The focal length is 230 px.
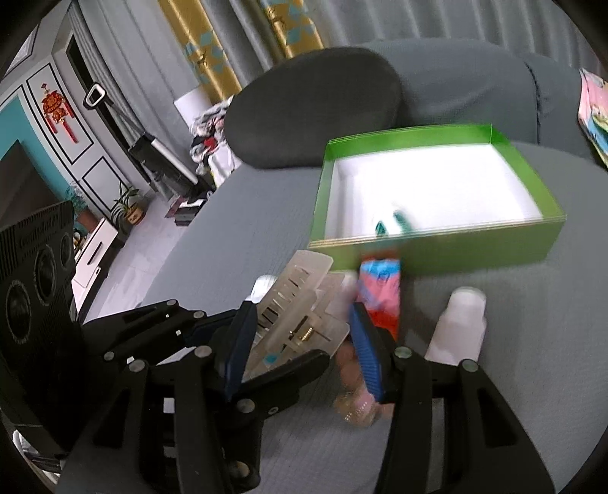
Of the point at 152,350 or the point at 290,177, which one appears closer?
the point at 152,350

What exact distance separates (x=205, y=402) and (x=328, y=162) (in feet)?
1.015

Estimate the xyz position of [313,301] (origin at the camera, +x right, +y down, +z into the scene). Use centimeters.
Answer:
(0.4, 2.7, 11.7)

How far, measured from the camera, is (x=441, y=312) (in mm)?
192

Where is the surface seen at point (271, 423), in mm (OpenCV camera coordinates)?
(-33, 167, 175)

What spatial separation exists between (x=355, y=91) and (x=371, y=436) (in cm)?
45.9

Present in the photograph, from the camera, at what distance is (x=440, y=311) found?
0.632 ft

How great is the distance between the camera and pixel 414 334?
190mm

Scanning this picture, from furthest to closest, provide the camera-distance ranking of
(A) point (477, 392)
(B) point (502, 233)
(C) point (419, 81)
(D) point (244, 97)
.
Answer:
(D) point (244, 97) → (C) point (419, 81) → (B) point (502, 233) → (A) point (477, 392)

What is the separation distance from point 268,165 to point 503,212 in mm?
434

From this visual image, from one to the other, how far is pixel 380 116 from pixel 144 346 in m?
0.383

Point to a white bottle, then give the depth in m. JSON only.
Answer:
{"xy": [461, 323], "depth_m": 0.143}

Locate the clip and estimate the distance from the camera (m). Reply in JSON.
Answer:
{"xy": [300, 311], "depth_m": 0.114}

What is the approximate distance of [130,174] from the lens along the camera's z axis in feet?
5.877

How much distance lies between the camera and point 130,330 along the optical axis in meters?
0.095

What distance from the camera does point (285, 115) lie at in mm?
399

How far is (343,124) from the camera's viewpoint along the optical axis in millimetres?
340

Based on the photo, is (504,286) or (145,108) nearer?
(504,286)

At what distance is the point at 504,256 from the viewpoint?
0.563 feet
